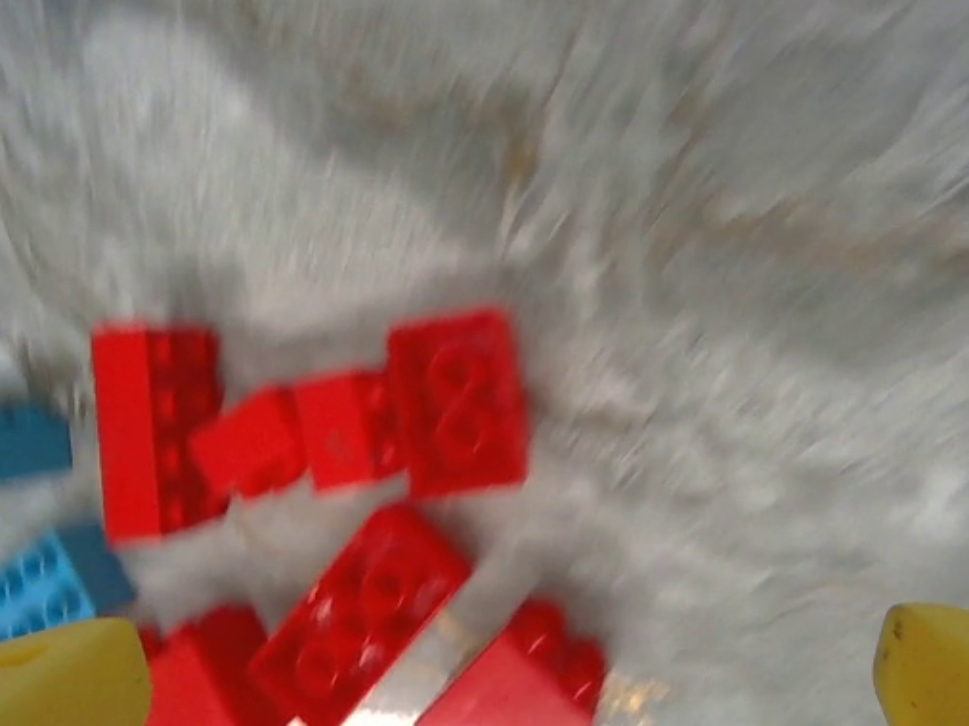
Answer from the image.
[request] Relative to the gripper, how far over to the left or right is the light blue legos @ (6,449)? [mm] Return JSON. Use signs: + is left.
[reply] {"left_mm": 157}
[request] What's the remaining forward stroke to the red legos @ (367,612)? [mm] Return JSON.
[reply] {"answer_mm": 90}
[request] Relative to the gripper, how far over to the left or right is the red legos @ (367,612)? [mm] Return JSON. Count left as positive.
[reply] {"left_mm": 39}
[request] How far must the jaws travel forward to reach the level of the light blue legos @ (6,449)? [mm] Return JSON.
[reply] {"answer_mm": 130}
